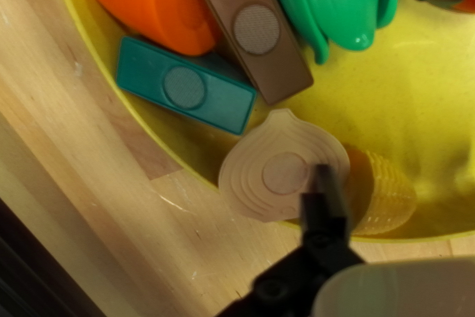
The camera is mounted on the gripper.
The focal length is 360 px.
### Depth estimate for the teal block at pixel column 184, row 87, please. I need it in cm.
It's roughly 13.1 centimetres from the lens.

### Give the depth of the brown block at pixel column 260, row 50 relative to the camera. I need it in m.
0.122 metres from the camera.

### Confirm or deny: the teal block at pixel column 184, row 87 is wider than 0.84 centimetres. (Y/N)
Y

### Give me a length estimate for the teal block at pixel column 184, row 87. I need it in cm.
It comes to about 5.0 centimetres.

